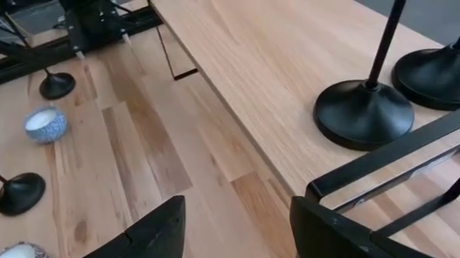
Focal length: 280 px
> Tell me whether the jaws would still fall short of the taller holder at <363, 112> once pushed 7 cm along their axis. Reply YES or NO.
YES.
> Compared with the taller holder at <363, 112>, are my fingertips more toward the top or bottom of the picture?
The fingertips are nearer the bottom of the picture than the taller holder at <363, 112>.
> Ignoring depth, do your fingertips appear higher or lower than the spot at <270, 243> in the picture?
In the picture, the fingertips appear higher than the spot at <270, 243>.
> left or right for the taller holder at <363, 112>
My answer: right.
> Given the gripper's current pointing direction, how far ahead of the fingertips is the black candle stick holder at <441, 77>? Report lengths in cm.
About 12.0 cm.
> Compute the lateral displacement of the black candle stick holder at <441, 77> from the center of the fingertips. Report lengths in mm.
Estimate: 156 mm to the right.
